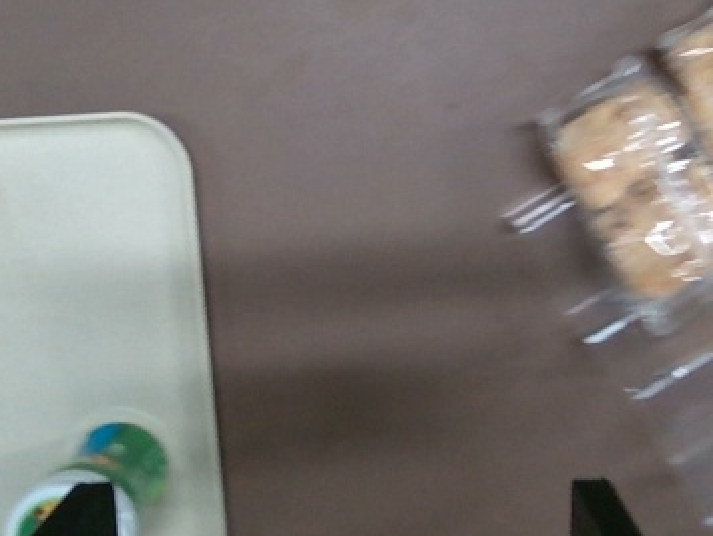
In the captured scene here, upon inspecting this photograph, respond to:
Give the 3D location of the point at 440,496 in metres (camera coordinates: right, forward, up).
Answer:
(0.049, 0.449, -0.131)

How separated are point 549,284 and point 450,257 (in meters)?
0.057

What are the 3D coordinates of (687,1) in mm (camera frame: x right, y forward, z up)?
(178, 396, 143)

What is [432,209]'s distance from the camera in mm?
420

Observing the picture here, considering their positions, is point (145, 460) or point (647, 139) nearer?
point (647, 139)

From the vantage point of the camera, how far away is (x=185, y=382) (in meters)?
0.437

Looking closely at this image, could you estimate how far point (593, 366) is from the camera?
433 millimetres

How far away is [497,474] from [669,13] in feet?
0.898

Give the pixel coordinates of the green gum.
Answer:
[109, 472]

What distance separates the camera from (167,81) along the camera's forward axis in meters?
0.411

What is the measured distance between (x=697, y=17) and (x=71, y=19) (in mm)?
333

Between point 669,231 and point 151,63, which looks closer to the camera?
point 669,231

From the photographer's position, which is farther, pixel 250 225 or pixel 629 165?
pixel 250 225

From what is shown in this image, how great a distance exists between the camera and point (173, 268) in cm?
42.6

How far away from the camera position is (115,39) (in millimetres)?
408

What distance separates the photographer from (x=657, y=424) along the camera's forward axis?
43.9cm

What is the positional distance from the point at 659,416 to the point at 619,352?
46 millimetres

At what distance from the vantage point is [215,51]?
40.8cm

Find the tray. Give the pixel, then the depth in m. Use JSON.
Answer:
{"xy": [51, 300], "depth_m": 0.431}
